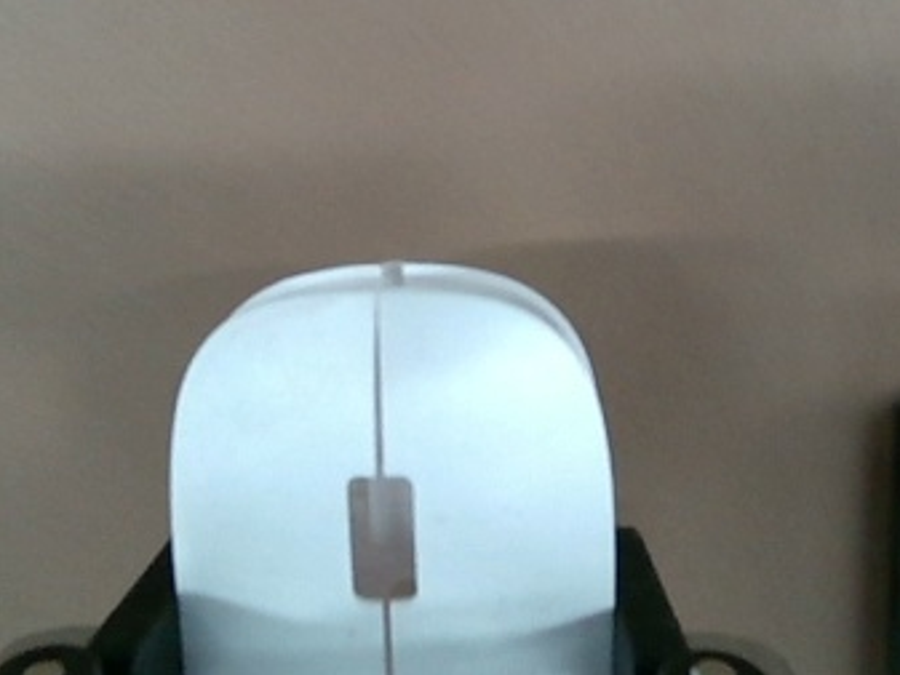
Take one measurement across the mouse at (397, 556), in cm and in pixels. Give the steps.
Physical size ≈ 5.3 cm
Edge pixels: (174, 556), (612, 556)
Apparent size = 612 − 174 = 438 px
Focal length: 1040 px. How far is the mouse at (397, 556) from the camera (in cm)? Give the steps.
Distance from the camera = focal length × physical size / apparent size = 1040 × 5.3 / 438 = 12.6 cm
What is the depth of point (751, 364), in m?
0.185
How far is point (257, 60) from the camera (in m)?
0.179
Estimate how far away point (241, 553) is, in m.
0.124
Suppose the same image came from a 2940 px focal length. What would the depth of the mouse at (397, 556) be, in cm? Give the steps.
Distance from the camera = focal length × physical size / apparent size = 2940 × 5.3 / 438 = 35.6 cm
